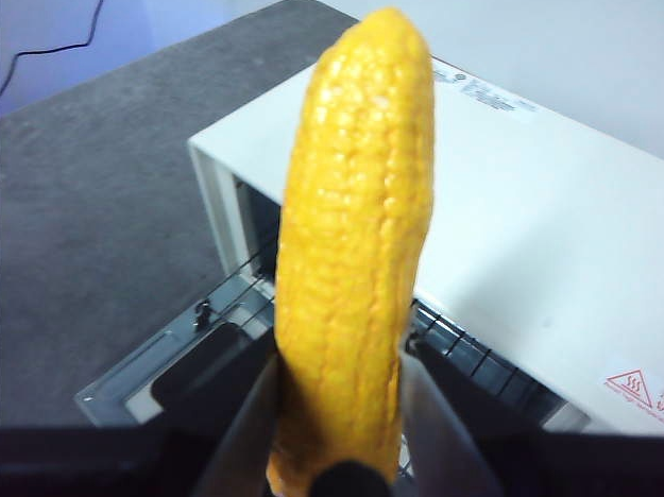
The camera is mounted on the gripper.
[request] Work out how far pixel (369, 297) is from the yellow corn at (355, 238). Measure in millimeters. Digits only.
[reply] 14
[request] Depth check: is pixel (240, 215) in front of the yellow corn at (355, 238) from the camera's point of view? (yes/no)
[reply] no
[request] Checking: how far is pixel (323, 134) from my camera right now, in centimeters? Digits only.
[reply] 9.8
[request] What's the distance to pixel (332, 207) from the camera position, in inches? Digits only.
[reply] 3.9
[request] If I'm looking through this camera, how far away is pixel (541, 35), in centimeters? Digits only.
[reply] 64.2
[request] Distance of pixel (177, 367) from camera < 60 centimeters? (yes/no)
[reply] yes
